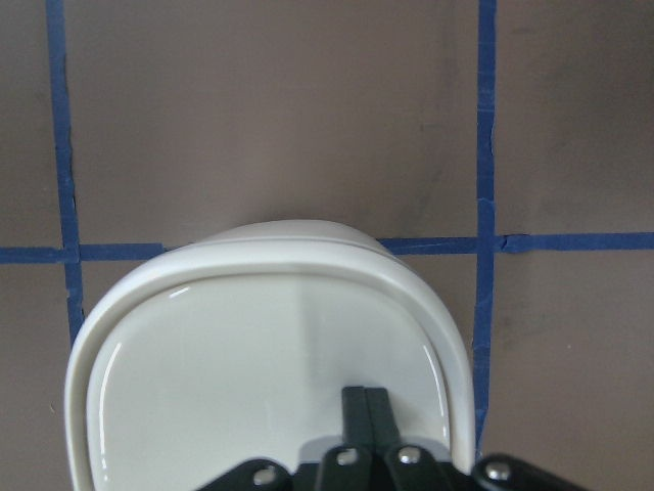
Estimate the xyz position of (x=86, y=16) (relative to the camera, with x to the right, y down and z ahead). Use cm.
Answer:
(-13.5, -12.3, 25.6)

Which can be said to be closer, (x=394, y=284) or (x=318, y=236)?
(x=394, y=284)

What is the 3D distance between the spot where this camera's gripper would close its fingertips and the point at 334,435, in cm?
1.2

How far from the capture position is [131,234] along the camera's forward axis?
27.3 centimetres

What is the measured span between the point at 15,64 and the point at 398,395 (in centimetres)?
26.7

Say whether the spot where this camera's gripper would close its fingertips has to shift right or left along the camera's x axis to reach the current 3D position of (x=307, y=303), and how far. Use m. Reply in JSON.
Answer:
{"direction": "left", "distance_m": 0.019}

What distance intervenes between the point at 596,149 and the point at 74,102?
29.4cm

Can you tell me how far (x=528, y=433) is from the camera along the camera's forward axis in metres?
0.289

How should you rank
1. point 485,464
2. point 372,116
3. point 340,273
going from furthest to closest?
point 372,116 → point 340,273 → point 485,464

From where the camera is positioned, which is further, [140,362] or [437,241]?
[437,241]

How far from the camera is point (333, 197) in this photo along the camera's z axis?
0.885 feet

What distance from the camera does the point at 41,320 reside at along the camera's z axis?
0.919ft

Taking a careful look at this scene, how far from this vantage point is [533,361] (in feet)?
0.926

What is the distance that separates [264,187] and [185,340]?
0.132 m

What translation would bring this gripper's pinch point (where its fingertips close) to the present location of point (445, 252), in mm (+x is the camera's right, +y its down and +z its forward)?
(54, -54, 114)

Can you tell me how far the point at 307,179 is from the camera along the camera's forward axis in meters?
0.268

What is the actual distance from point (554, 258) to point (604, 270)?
3.1 cm

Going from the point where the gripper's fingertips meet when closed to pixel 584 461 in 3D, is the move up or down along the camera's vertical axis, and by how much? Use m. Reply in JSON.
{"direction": "down", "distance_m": 0.076}

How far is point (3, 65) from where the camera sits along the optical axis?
259 millimetres

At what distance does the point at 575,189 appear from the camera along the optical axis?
26.9cm

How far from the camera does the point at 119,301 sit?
151mm

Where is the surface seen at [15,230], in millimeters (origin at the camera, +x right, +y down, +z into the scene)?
(-184, -7, 272)

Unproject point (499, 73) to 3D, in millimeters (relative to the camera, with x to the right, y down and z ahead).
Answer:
(92, -93, 260)

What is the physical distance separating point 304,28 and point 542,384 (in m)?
0.248

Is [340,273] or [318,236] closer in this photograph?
[340,273]

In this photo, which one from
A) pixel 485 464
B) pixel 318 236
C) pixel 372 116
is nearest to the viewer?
pixel 485 464

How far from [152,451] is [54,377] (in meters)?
0.165
